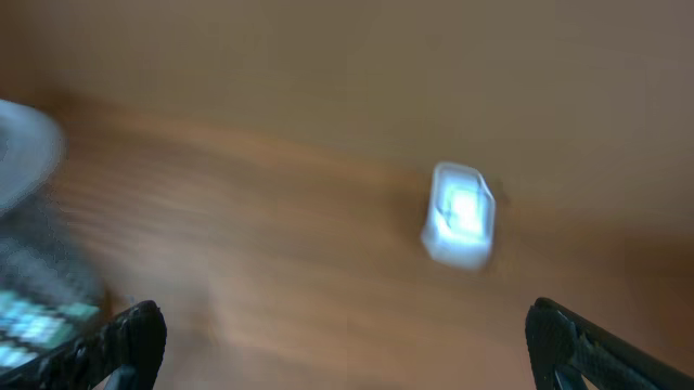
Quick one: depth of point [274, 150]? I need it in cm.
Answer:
roughly 69.8 cm
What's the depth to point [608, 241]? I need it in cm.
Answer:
roughly 68.7 cm
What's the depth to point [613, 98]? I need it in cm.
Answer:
roughly 50.7 cm
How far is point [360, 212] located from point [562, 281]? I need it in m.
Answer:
roughly 0.373 m
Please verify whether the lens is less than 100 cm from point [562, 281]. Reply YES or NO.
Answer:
YES
